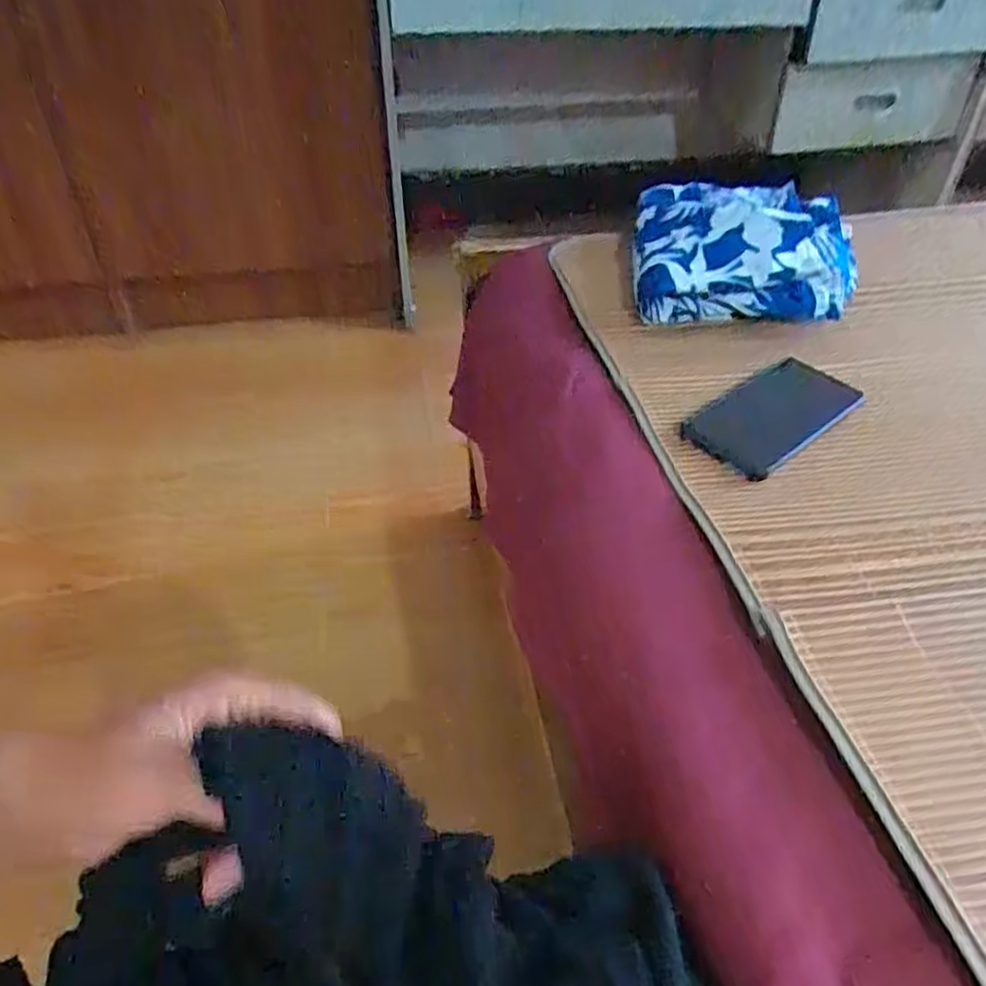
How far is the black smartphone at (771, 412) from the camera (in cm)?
60.4
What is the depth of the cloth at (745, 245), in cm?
73.7
